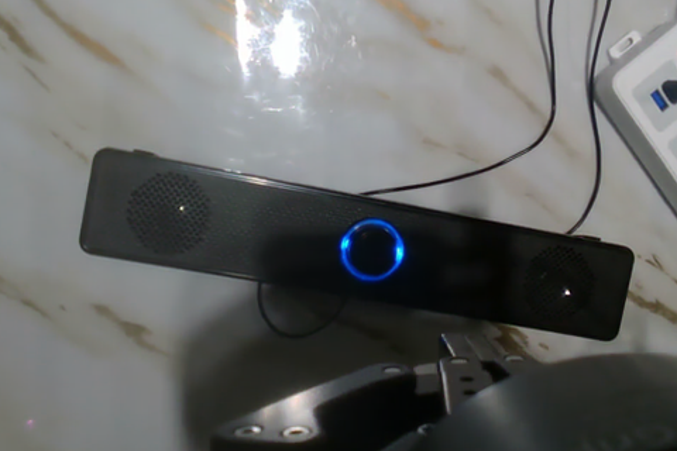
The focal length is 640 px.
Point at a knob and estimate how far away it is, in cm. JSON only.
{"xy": [374, 251], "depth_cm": 36.4}
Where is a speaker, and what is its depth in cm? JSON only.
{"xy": [182, 219], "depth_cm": 35.0}
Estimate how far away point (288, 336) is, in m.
0.43
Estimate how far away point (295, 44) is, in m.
0.40
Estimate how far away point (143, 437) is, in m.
0.42
